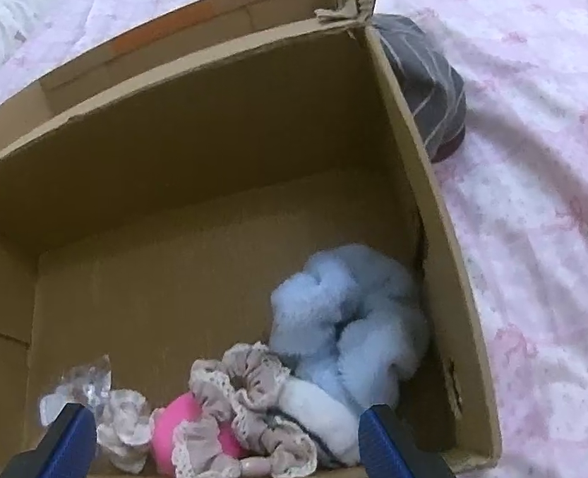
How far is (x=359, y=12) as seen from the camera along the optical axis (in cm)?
19.7

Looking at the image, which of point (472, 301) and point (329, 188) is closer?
point (472, 301)

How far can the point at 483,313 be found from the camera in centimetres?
21.4

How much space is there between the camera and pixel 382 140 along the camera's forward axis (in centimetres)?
24.4

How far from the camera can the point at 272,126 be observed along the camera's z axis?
23.4 centimetres

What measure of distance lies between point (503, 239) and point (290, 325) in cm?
14.1

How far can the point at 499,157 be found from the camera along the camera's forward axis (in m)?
0.27

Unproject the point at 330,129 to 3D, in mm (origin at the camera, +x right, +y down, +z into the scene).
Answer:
(21, -62, 240)

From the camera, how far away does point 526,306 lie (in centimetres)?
21.0

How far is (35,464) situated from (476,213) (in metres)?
0.26

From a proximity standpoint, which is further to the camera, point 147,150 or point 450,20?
point 450,20

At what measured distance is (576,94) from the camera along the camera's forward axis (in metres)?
0.27

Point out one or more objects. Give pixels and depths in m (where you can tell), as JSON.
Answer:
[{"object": "small pale frilled scrunchie", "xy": [124, 427], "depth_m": 0.196}, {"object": "dark striped garment", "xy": [428, 92], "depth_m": 0.248}, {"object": "fluffy blue scrunchie", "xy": [346, 318], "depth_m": 0.198}, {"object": "lace-edged scrunchie", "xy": [248, 416]}]

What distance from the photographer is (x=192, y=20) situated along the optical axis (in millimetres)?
339

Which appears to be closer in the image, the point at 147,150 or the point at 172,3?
the point at 147,150

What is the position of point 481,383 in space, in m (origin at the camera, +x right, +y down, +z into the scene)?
(0.055, 0.039, 0.111)

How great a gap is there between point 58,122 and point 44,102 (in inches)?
7.91

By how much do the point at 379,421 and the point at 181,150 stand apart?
0.19m
